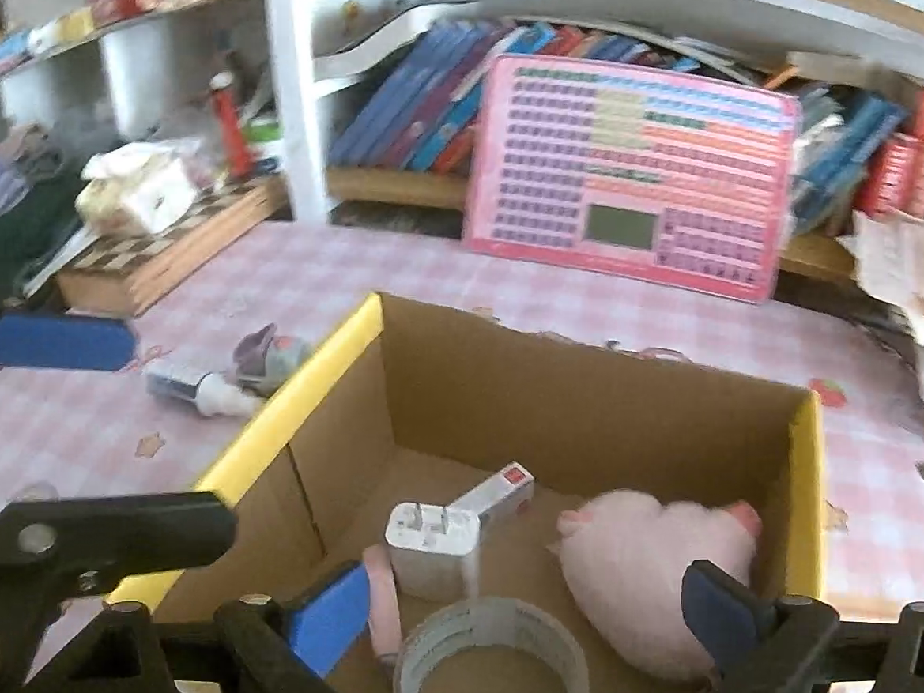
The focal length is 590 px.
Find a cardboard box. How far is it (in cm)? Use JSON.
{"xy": [416, 400], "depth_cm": 35.5}
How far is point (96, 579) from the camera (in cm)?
8.9
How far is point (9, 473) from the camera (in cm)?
35.6
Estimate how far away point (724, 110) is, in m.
0.494
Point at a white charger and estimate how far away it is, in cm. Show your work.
Location: (434, 543)
Edge pixels: (388, 551), (478, 553)
Size in pixels = √((478 - 388)² + (553 - 551)²) = 90 px
Real size ≈ 4.4 cm
Depth = focal length · real size / size in pixels = 590 · 4.4 / 90 = 28.8 cm
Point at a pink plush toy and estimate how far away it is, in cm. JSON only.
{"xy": [627, 550], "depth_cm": 26.6}
